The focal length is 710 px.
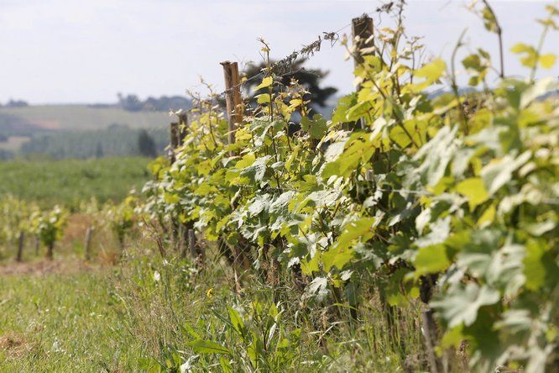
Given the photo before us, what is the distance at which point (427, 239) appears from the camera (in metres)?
2.58

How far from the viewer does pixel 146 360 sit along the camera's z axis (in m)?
4.42

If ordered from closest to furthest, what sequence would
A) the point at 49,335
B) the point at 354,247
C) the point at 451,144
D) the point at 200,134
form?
the point at 451,144, the point at 354,247, the point at 49,335, the point at 200,134

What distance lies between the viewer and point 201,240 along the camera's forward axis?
24.2 feet

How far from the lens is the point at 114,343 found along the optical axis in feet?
17.5

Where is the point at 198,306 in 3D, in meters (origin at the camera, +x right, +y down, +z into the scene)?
(-0.60, 0.88, 5.25)

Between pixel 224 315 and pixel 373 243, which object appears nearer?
pixel 373 243

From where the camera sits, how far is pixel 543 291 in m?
2.15

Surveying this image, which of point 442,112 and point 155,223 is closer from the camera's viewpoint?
point 442,112

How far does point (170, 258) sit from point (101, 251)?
7.64 metres

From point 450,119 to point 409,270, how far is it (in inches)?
35.4

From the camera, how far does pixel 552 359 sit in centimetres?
212

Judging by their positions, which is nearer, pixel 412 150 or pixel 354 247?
pixel 412 150

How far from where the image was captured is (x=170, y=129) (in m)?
10.1

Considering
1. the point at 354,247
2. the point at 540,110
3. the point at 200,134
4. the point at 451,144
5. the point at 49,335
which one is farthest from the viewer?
the point at 200,134

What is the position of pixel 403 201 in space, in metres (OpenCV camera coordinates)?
(0.56, 0.07, 3.26)

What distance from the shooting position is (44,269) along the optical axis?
13266 millimetres

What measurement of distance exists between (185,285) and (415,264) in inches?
178

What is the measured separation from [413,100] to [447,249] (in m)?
0.98

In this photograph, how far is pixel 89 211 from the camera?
63.4 ft

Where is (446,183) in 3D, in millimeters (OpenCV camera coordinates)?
(588, -10, 2520)

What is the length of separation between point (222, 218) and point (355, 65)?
3.01m

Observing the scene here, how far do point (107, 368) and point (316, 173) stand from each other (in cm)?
186
